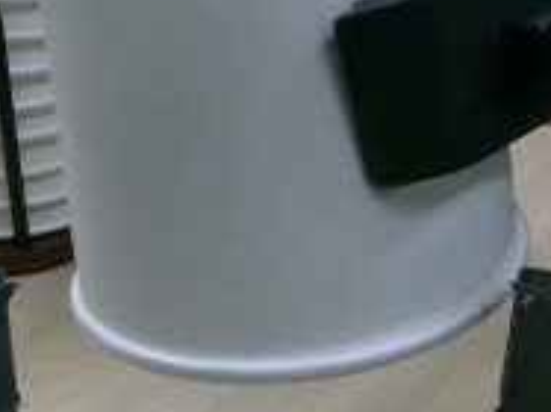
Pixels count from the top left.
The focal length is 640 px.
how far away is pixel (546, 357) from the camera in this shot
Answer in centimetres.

It's 8.8 centimetres away.

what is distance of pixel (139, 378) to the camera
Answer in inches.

Estimated at 9.0 inches.

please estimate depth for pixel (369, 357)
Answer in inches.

Estimated at 3.8 inches.

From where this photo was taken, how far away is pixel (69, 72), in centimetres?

Approximately 9.6 centimetres.

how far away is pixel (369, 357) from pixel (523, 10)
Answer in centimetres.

About 5.1 centimetres.

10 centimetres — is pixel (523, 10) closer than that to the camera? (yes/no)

Yes.

